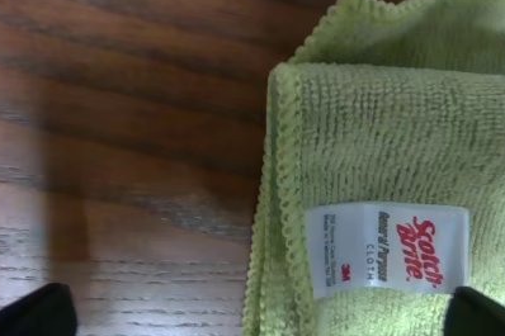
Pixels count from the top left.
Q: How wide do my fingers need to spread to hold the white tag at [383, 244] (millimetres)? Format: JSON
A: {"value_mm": 21}
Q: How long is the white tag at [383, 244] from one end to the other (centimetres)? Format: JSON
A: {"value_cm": 4}
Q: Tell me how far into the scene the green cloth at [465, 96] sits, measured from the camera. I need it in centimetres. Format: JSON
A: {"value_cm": 9}
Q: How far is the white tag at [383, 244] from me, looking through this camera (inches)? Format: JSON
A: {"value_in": 4}
